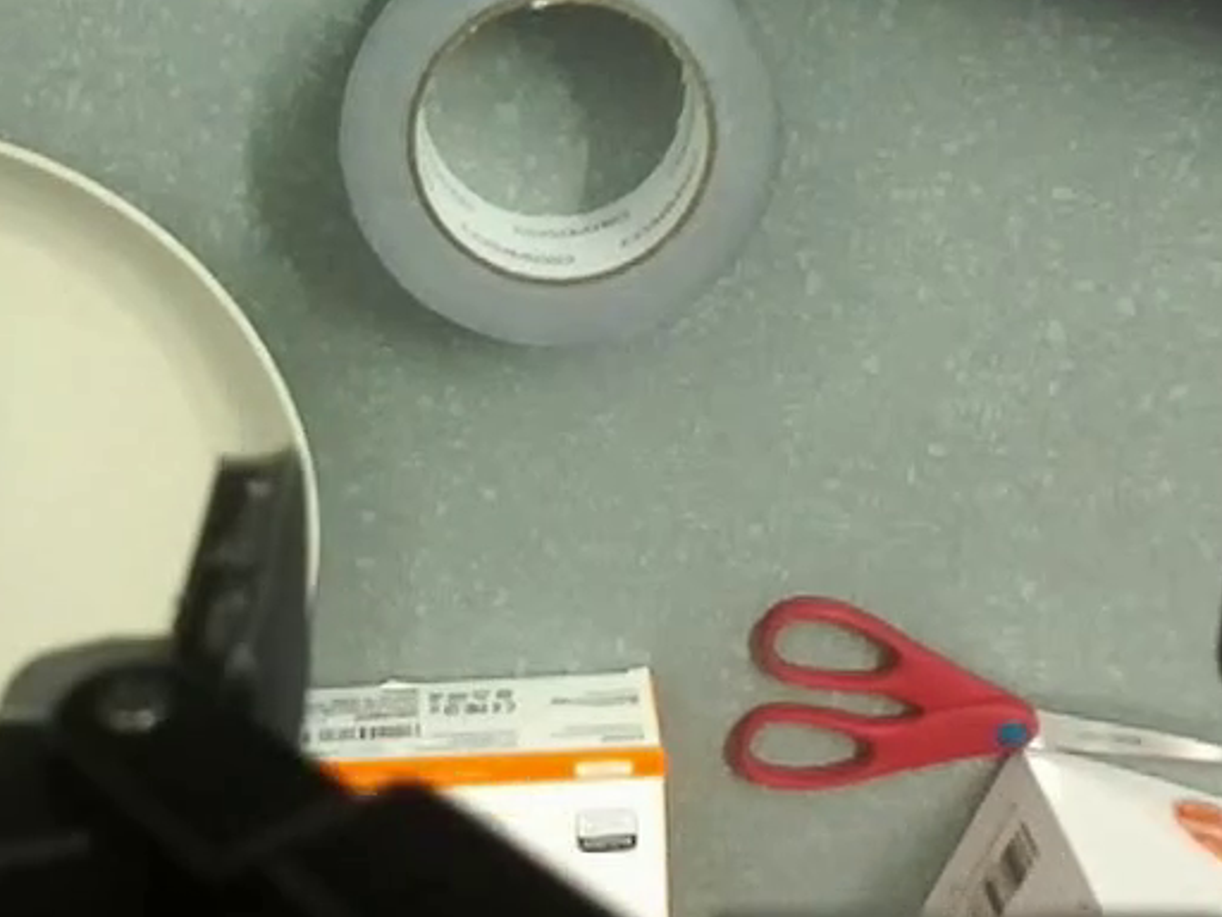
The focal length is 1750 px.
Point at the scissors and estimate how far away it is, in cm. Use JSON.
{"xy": [960, 719], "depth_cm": 56.6}
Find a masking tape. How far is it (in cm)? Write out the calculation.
Position in the image: (526, 278)
Edge pixels: (358, 52), (764, 193)
Size in pixels = √((764 − 358)² + (193 − 52)²) = 430 px
Actual size ≈ 11.2 cm
Distance from the camera = focal length × actual size ÷ size in pixels = 1750 × 11.2 ÷ 430 = 45.6 cm
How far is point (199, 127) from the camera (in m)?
0.514
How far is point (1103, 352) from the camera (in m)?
0.530
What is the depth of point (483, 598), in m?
0.568
